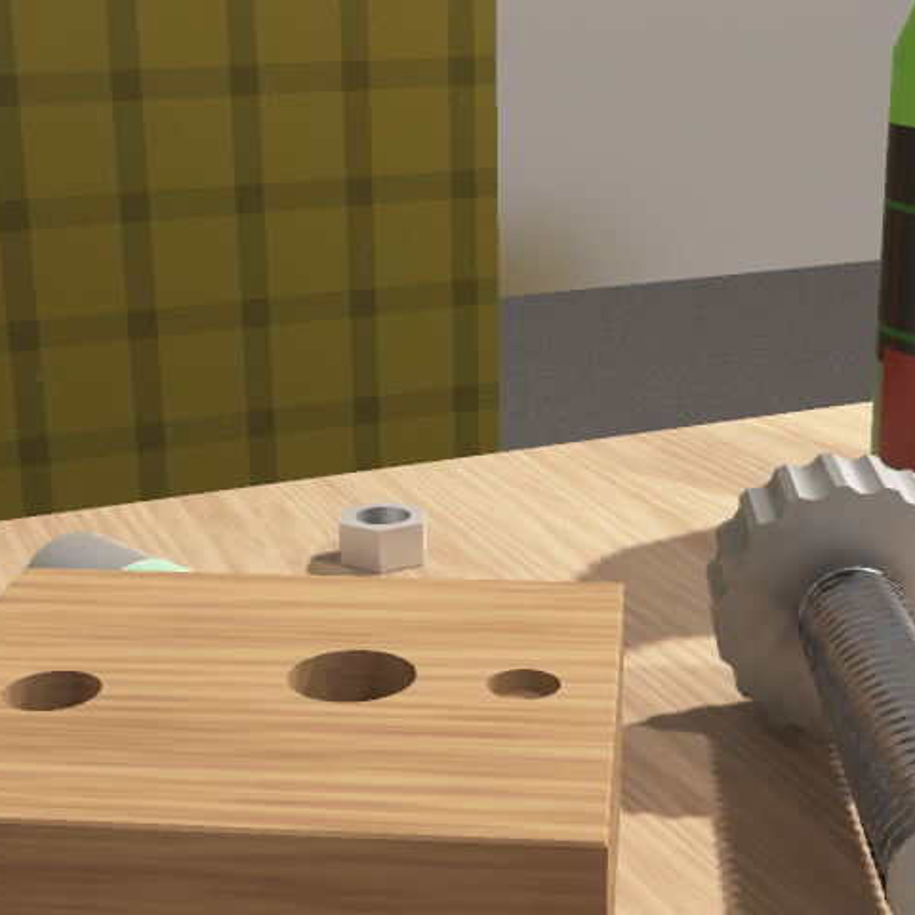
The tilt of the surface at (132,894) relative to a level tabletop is 90 deg.
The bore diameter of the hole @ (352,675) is 0.019 metres.
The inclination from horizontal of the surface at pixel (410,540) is 90 deg.
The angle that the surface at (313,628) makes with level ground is 0 deg.
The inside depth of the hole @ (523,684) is 0.003 metres.
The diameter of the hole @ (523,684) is 0.011 metres.
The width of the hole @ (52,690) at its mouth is 0.014 metres.
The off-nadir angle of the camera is 73 deg.
